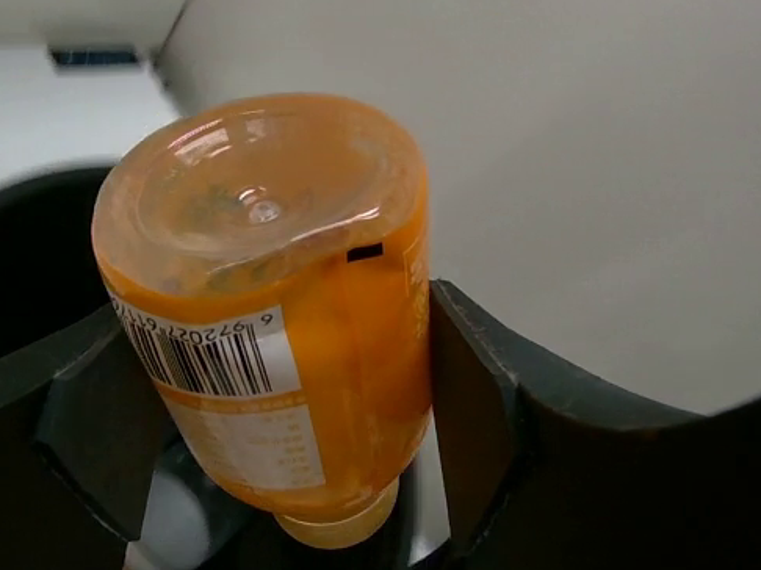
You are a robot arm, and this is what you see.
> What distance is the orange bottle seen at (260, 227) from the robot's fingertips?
0.048 metres
